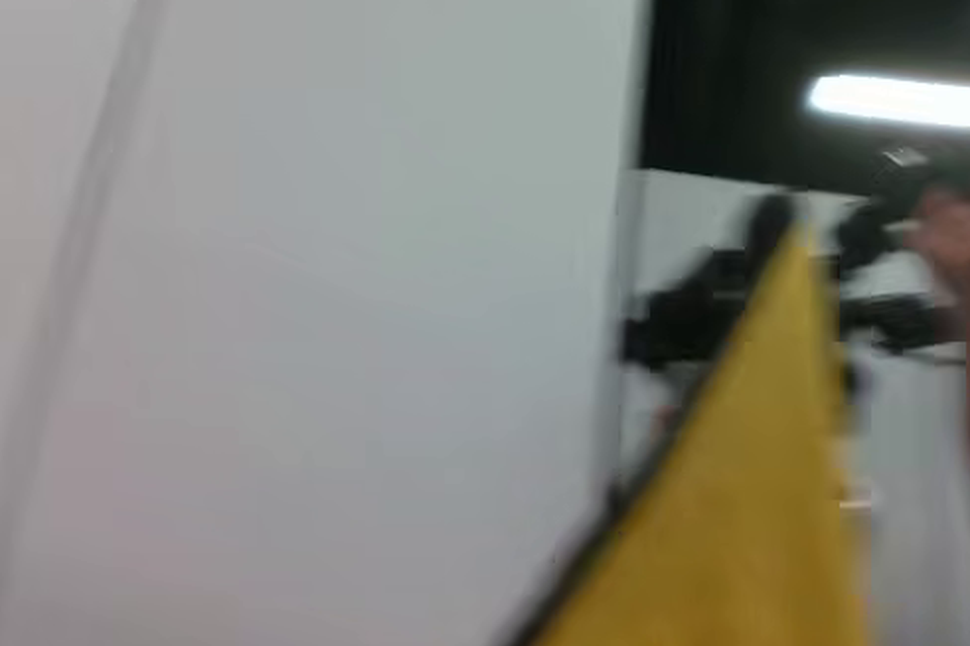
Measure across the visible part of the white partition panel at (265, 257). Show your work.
Actual size ~ 39.1 cm
Edges: (77, 201), (610, 362)
Apparent size = sqrt((610 - 77)**2 + (362 - 201)**2) = 557 px
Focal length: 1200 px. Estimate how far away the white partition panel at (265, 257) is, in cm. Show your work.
Depth = focal length * actual size / apparent size = 1200 * 39.1 / 557 = 84.2 cm
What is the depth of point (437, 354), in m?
0.866
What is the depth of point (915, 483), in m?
1.495
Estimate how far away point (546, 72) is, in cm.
95.4
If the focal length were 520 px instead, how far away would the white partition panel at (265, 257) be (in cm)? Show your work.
Depth = focal length * actual size / apparent size = 520 * 39.1 / 557 = 36.5 cm
